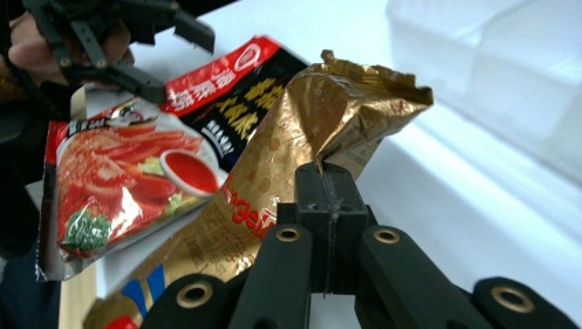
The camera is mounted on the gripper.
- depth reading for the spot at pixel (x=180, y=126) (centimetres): 22
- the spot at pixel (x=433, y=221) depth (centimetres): 16
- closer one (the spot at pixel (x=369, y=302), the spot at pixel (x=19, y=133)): spot at pixel (x=369, y=302)
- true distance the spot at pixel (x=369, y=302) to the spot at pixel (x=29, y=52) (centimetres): 30
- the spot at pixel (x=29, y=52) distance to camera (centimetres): 23
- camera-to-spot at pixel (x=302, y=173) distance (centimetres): 10
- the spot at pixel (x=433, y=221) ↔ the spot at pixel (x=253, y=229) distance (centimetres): 10
